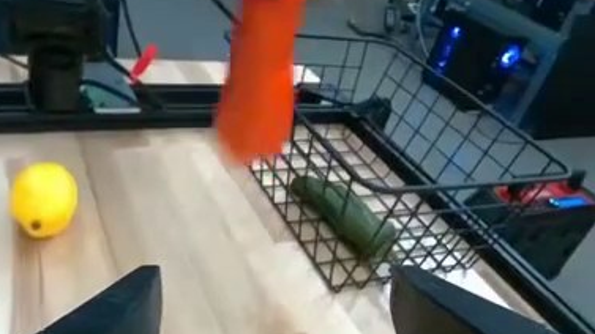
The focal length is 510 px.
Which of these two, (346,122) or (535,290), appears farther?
(346,122)

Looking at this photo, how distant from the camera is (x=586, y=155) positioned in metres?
3.122

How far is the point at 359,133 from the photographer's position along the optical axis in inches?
26.89

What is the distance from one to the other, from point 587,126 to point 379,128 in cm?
320.4

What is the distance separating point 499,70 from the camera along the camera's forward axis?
3199 millimetres

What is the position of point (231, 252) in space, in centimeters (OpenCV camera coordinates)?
(-5.7, 7.3, 43.3)

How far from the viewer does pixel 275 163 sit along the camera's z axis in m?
0.572

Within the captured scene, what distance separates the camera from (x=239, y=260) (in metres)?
0.428

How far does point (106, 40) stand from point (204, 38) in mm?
2688

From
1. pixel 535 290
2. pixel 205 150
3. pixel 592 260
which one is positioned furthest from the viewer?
pixel 592 260

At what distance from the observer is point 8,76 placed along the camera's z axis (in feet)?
1.916

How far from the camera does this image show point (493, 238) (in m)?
0.534

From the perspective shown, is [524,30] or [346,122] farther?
[524,30]

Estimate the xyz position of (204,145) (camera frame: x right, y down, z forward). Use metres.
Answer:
(-0.104, -0.023, 0.568)

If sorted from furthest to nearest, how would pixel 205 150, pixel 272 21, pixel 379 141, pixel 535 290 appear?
1. pixel 379 141
2. pixel 205 150
3. pixel 535 290
4. pixel 272 21

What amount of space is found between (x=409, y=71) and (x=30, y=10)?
3.223 meters

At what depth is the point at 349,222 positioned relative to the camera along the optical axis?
1.554 ft

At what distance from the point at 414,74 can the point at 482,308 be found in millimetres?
3542

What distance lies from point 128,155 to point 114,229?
0.388 ft

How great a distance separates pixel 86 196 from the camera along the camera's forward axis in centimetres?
44.2

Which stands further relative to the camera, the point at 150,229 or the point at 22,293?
the point at 150,229

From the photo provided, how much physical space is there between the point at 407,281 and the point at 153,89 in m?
0.559

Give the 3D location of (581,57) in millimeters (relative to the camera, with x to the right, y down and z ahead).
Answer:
(1549, -595, 3061)
